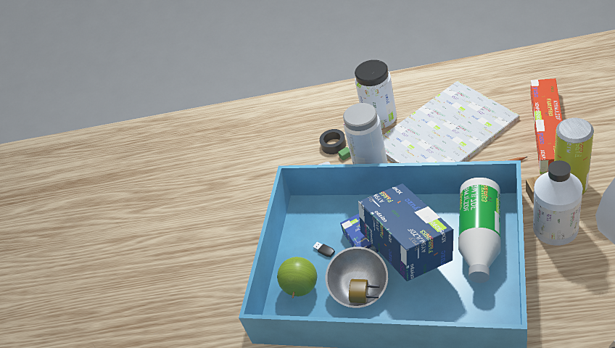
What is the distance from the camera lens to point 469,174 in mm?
1146

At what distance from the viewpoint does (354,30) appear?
2.878 m

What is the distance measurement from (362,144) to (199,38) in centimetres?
206.2

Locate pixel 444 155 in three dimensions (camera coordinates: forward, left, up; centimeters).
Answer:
(124.0, -24.1, 3.2)

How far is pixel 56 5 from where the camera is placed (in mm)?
3547

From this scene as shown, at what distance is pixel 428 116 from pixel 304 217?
30.8cm

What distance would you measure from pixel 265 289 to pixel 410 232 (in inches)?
10.12

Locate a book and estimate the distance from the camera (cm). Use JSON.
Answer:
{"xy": [448, 127], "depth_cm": 128.4}

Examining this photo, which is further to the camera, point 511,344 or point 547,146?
point 547,146

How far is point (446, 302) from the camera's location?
41.41 inches

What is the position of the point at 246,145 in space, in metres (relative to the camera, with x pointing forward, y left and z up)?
(1.384, 0.120, 0.056)

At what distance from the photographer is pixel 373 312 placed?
1.067m

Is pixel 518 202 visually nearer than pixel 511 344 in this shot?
No

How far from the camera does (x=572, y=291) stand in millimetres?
1024

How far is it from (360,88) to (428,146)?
0.528 feet

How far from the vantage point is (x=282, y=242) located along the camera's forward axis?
1.196m

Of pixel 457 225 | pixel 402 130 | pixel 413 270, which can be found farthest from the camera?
pixel 402 130

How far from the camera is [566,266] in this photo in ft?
3.457
